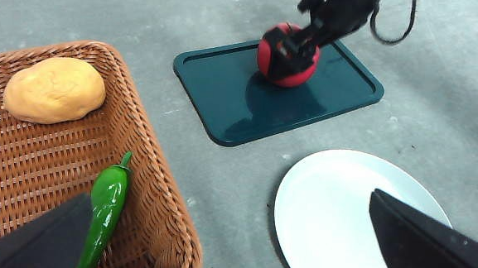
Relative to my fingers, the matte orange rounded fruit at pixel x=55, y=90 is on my left.
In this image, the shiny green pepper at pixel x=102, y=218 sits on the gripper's left.
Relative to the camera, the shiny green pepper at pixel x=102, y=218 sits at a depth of twelve inches.
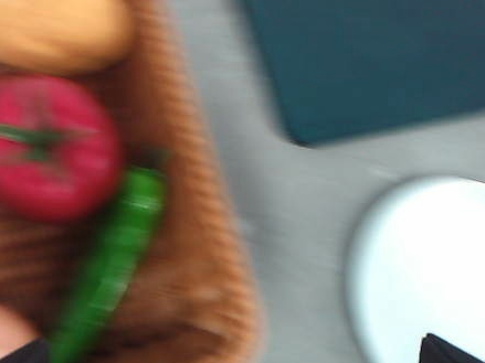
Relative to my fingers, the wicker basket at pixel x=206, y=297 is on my left.
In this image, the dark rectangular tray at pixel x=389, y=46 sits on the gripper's right.
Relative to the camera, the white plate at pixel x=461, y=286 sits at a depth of fifteen inches.
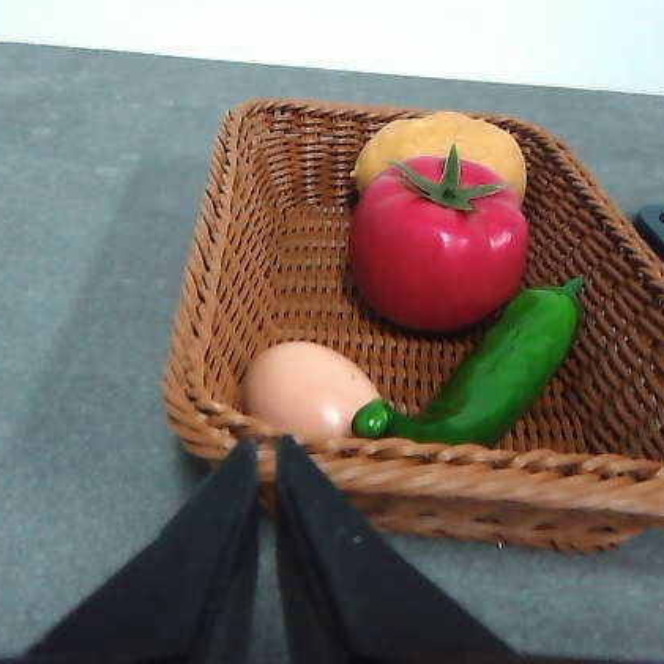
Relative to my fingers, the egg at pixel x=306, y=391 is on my right.
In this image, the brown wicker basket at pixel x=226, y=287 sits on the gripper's left.
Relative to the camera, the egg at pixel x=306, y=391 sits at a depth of ten inches.
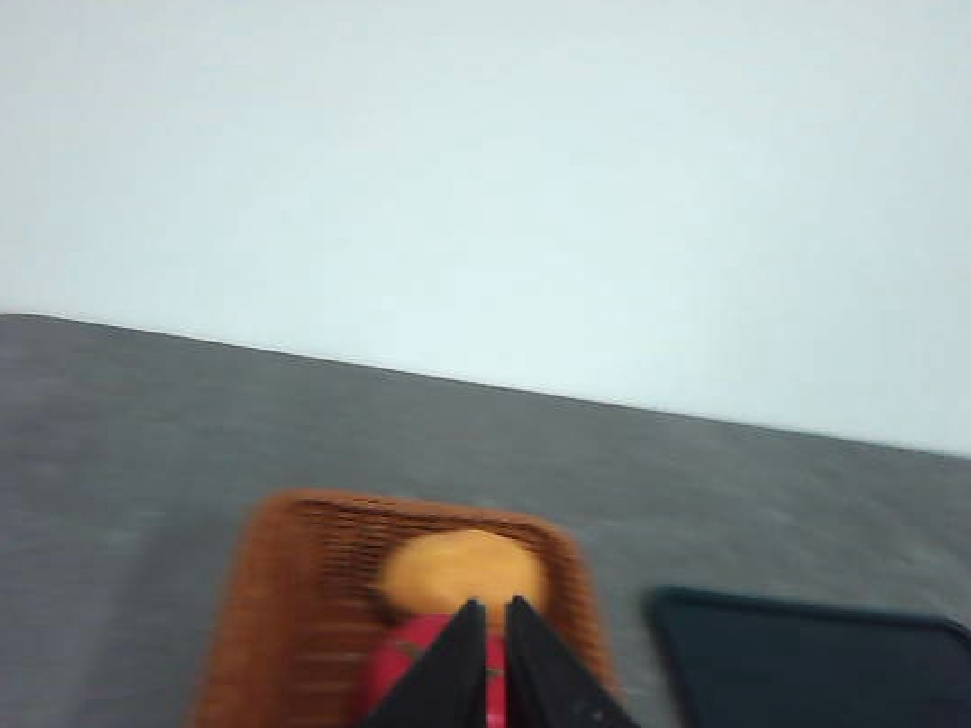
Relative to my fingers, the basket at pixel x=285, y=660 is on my left.
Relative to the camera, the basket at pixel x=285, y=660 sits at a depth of seventeen inches.
